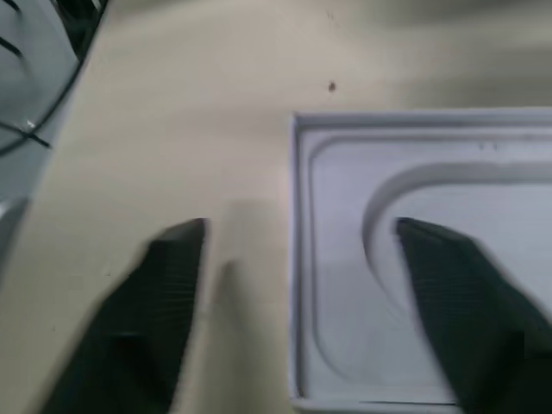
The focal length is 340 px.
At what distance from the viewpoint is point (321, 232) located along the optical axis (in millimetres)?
110

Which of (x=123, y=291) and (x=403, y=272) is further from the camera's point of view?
(x=403, y=272)

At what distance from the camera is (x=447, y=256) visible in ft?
0.249

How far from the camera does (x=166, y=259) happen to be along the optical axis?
0.243ft

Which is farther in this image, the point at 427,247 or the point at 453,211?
the point at 453,211

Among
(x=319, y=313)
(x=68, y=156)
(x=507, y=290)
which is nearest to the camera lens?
(x=507, y=290)

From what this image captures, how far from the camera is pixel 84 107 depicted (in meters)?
0.166

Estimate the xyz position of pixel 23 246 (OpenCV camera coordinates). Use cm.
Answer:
(-9.2, 1.5, 12.5)

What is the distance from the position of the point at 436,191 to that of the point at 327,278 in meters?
0.054

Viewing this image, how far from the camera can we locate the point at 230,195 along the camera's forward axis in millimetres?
126

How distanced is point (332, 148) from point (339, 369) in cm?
7.6

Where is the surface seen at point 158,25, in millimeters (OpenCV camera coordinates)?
(-67, -108, 201)

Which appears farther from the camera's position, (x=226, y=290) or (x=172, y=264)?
(x=226, y=290)

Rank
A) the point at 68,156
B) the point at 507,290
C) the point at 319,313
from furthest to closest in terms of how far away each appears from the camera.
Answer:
the point at 68,156
the point at 319,313
the point at 507,290

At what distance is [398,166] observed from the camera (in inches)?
4.83

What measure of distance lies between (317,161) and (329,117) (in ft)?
0.061

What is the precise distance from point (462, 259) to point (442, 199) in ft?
0.176

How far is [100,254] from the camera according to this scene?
0.120 metres

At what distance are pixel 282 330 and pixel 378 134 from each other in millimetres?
80

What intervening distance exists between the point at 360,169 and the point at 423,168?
0.023 metres

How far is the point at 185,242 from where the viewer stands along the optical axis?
0.278 ft

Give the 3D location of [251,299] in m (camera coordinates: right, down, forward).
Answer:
(-0.006, 0.029, 0.105)

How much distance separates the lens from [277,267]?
0.109 m
